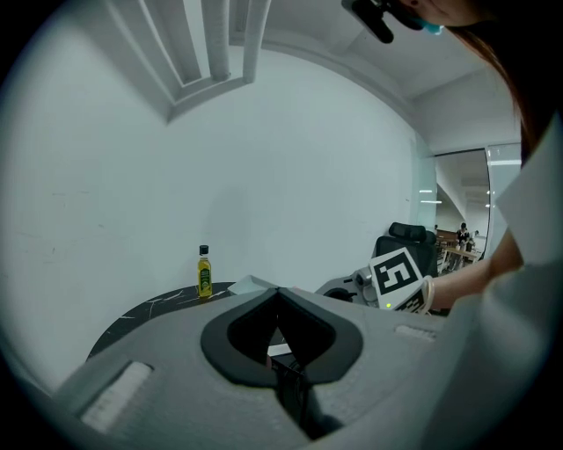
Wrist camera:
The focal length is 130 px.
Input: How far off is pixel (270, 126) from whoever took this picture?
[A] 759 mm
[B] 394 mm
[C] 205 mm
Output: [A]
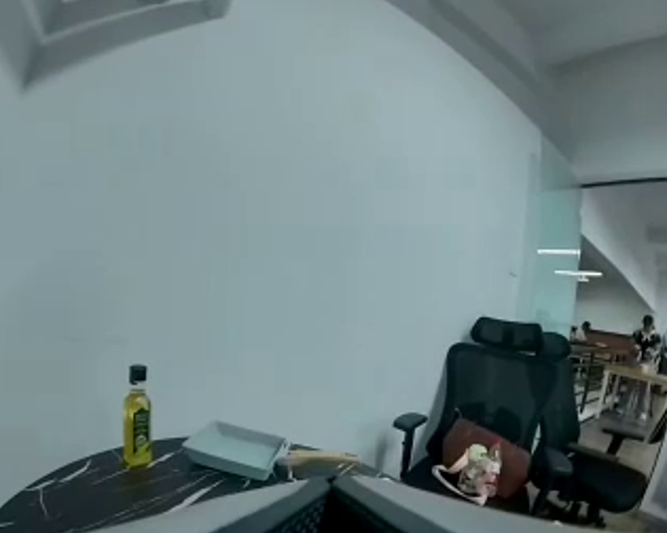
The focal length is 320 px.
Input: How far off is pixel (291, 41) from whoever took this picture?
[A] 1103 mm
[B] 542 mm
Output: [A]
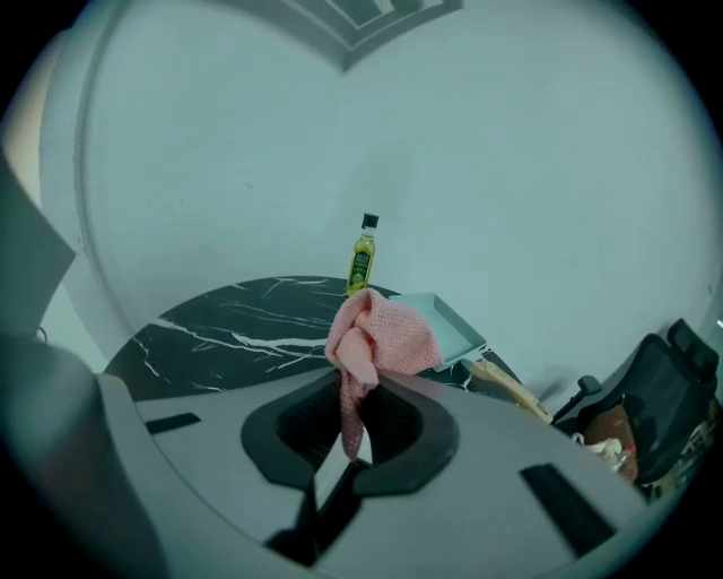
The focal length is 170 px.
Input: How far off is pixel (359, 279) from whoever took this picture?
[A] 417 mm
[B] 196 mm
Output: [A]
